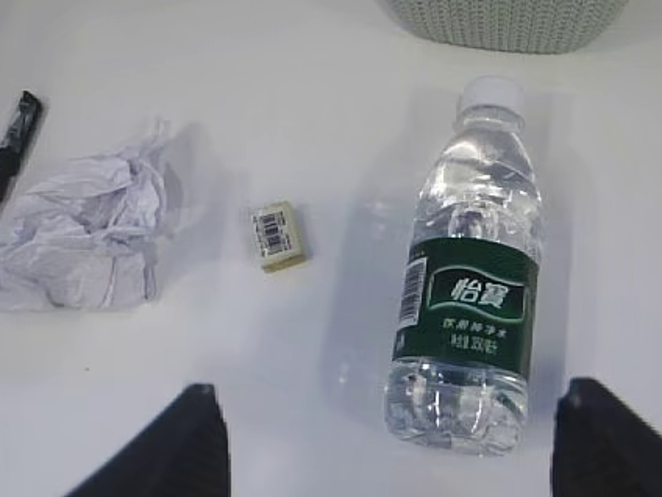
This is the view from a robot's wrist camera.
Query: At which pixel can you see the bottle, and how far away, in centimeters?
Result: [467, 288], 31.4 cm
Query: Estimate depth: the spot at [209, 211]. Use a full sentence.
Result: The camera is separated from the spot at [209, 211] by 41.8 cm.
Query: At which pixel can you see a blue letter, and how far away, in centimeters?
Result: I can't spot any blue letter.
Query: What distance is the spot at [281, 393] from the camera at? Use a full sentence.
Result: From the lens, the spot at [281, 393] is about 37.2 cm away.
